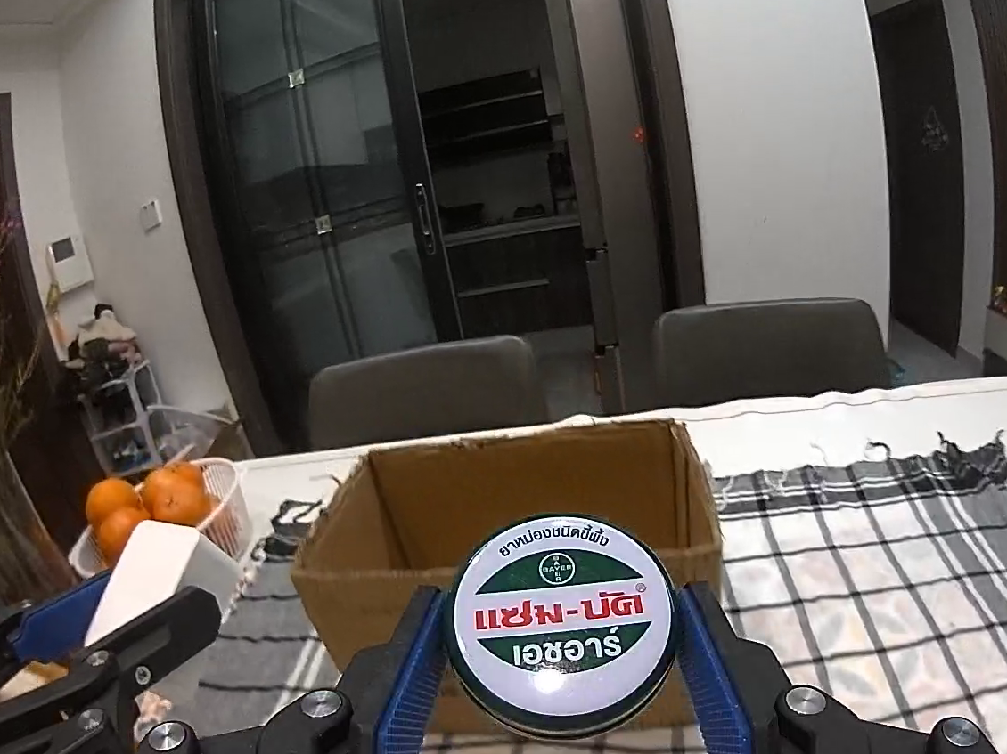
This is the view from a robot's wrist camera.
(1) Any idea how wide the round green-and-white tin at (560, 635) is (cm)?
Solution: 4.7 centimetres
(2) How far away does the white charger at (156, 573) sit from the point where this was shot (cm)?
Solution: 13.2 centimetres
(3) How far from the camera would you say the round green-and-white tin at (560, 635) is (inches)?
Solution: 4.0 inches
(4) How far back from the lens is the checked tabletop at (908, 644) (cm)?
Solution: 32.8 centimetres
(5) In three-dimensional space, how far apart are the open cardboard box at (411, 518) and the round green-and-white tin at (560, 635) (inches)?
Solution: 13.1 inches
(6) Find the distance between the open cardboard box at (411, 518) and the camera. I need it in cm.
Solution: 41.5 centimetres
